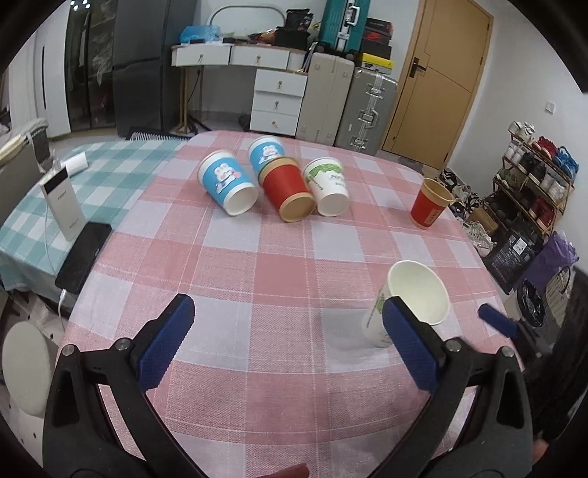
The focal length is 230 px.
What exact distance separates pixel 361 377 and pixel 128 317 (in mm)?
256

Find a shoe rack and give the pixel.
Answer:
[530, 179]

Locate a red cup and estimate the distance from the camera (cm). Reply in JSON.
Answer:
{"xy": [430, 208], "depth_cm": 36.3}

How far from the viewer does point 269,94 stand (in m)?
1.383

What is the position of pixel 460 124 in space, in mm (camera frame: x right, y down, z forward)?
(1982, -1221, 1819)

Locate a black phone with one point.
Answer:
(85, 256)

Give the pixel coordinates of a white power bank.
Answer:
(63, 204)

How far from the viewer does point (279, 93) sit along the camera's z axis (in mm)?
1380

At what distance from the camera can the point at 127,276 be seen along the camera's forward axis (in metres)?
0.221

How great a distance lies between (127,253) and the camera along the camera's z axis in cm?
24.4

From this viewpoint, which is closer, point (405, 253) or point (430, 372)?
point (430, 372)

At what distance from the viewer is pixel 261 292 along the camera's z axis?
0.248 meters

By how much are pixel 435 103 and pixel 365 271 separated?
8.011ft

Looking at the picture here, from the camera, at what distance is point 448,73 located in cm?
144.1

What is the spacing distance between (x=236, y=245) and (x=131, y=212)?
0.186 meters

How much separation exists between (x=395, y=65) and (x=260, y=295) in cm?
229.9

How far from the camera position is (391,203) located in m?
0.444

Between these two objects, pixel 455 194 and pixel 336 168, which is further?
pixel 455 194

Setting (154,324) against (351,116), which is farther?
(351,116)

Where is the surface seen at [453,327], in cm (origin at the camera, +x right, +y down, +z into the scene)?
(24.1, 14.1, 24.1)

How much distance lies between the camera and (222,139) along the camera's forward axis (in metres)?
0.530
